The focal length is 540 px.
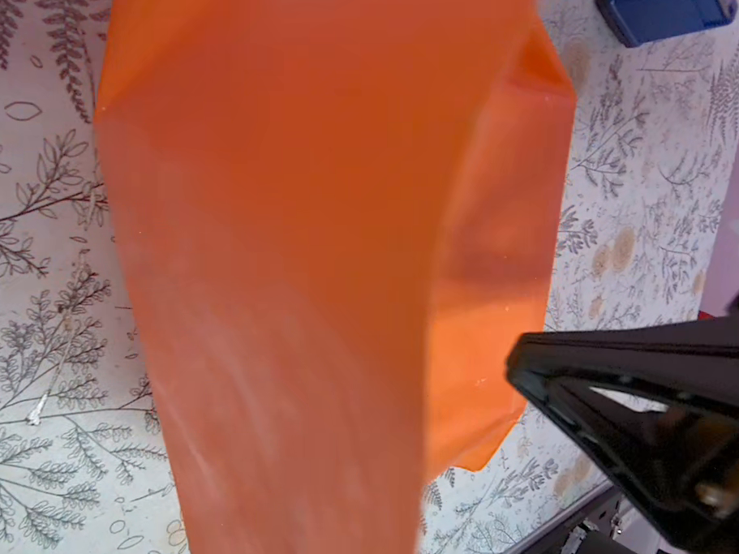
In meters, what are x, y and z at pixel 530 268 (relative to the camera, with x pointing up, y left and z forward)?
(0.003, -0.070, 0.254)

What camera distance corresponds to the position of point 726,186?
66.7 centimetres

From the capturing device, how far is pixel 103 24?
0.588ft

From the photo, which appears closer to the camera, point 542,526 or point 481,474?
point 481,474

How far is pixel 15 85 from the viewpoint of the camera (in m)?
0.165

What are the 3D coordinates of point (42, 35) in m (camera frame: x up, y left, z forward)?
(0.073, 0.106, 0.167)

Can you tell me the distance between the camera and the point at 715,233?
679mm

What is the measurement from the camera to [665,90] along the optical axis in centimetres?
49.8

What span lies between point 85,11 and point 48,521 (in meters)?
0.178

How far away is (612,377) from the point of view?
0.173 metres

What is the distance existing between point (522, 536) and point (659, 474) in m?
0.353

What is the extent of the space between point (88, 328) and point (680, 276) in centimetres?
62.2

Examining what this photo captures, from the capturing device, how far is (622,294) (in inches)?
21.16

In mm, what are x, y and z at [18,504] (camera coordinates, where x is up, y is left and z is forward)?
(-80, 133, 190)

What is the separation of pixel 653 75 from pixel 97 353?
46.9 centimetres

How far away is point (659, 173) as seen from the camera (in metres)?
0.532

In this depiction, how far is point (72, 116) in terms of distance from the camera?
17.8 centimetres

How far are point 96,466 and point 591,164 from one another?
39.0 centimetres

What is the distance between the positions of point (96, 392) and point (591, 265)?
0.401 m
